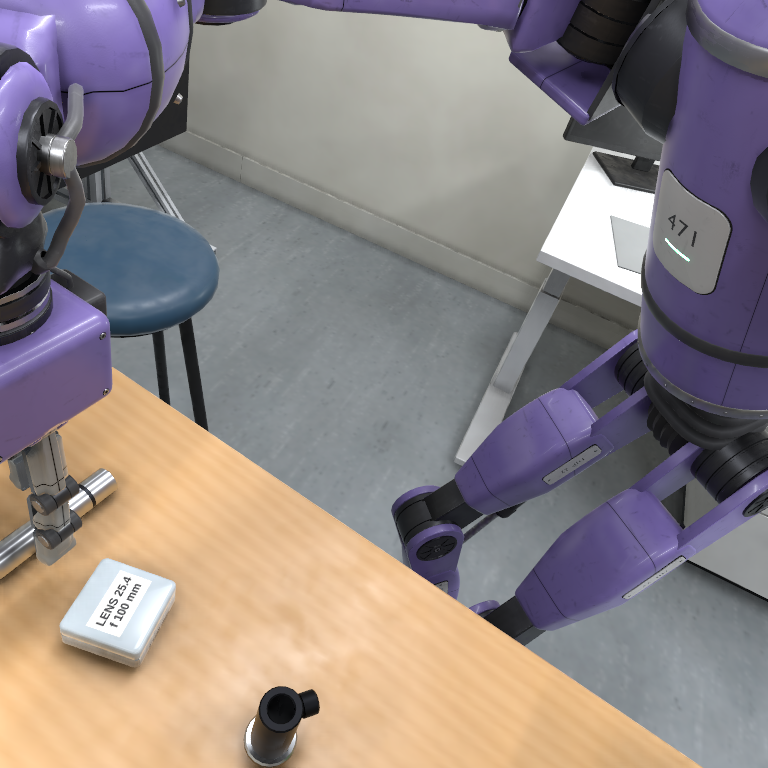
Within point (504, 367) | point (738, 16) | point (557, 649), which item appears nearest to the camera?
point (738, 16)

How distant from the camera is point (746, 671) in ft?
5.067

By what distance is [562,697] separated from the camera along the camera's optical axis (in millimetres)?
460

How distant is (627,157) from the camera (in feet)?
5.656

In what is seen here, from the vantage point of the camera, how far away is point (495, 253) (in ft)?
7.708

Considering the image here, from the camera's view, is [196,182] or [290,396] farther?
[196,182]

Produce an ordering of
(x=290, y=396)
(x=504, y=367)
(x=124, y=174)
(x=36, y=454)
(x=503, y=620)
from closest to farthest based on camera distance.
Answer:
(x=36, y=454) < (x=503, y=620) < (x=290, y=396) < (x=504, y=367) < (x=124, y=174)

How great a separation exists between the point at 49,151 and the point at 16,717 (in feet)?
1.037

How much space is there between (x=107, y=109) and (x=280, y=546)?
1.038 ft

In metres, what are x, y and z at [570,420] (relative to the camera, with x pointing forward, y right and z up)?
(0.916, 0.262, -0.051)

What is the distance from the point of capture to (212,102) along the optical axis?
244.9 cm

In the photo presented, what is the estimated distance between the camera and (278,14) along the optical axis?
7.103ft

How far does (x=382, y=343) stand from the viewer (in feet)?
6.853

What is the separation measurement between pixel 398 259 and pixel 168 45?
7.137 feet

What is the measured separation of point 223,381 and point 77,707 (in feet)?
4.774

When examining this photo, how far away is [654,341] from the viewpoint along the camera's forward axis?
71.7cm

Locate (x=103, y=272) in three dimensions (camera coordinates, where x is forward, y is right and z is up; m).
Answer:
(0.890, -0.382, 0.152)

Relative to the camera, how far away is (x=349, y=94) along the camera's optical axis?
2.226 m

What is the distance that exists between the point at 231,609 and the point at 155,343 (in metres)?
0.875

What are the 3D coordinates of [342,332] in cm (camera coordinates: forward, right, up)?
(207.9, -13.2, 16.4)

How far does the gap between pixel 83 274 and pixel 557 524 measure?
1317 millimetres

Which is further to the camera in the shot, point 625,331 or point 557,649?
point 625,331

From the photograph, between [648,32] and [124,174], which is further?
[124,174]
